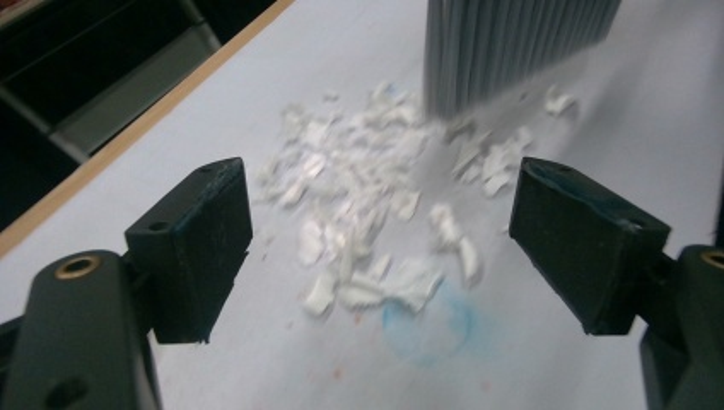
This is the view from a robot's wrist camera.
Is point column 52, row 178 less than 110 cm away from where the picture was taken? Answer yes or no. No
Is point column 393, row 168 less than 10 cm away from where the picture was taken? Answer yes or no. No
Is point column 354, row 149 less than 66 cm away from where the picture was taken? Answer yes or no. Yes
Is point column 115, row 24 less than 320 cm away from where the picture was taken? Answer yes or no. Yes
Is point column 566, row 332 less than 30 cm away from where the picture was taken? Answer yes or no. Yes
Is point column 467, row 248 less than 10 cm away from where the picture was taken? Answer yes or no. No
